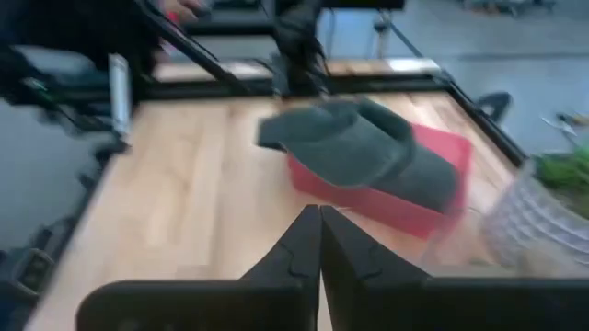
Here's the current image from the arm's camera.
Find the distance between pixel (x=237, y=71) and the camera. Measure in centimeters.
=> 75.8
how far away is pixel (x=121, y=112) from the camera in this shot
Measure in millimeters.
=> 594
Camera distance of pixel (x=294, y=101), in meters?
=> 0.671
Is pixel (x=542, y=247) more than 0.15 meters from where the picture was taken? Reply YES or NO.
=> YES.
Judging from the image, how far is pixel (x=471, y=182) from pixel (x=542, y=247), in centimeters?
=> 17.6
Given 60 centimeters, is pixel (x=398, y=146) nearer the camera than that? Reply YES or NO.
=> YES.
